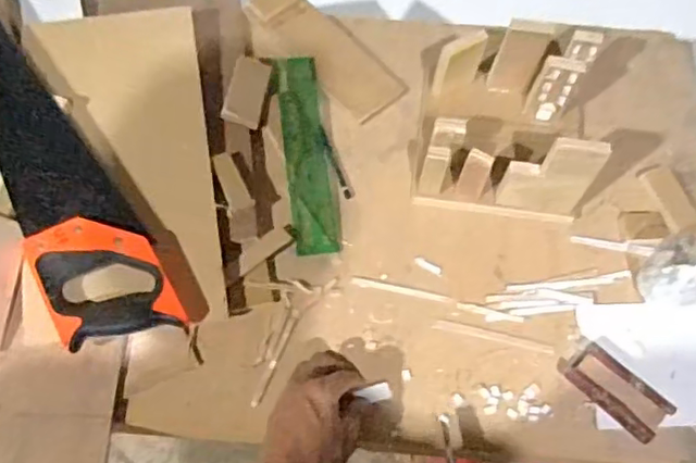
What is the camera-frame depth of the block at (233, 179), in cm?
68.6
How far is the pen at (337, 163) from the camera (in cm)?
72.2
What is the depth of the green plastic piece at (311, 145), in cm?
72.2
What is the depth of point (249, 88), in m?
0.731
